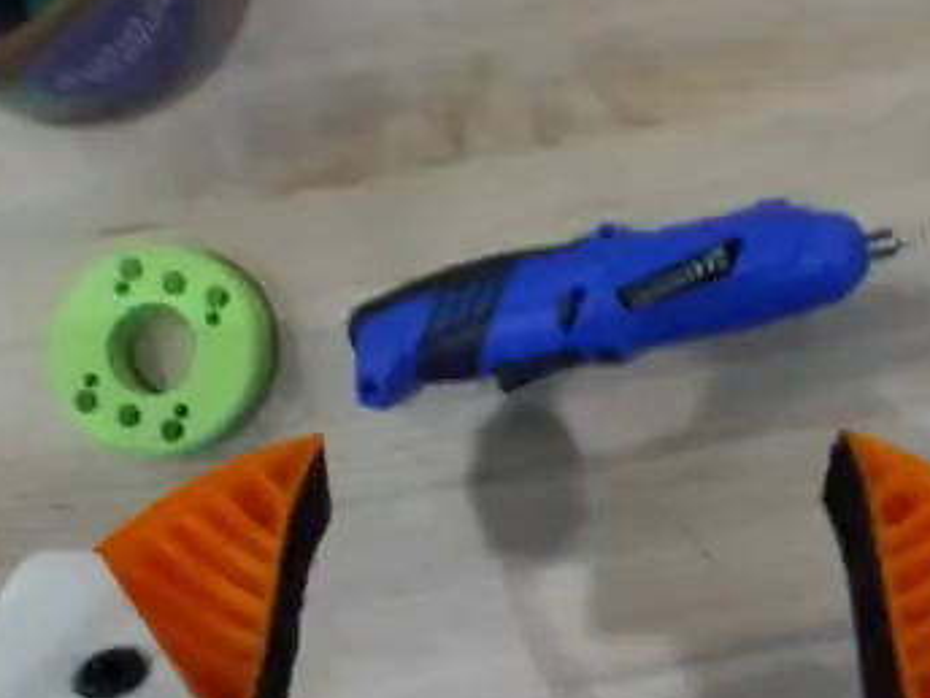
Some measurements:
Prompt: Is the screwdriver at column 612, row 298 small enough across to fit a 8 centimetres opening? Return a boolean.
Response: True

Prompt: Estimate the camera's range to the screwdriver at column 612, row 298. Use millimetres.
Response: The camera is 350 millimetres from the screwdriver at column 612, row 298.

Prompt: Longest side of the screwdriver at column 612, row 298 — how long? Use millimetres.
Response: 197 millimetres.

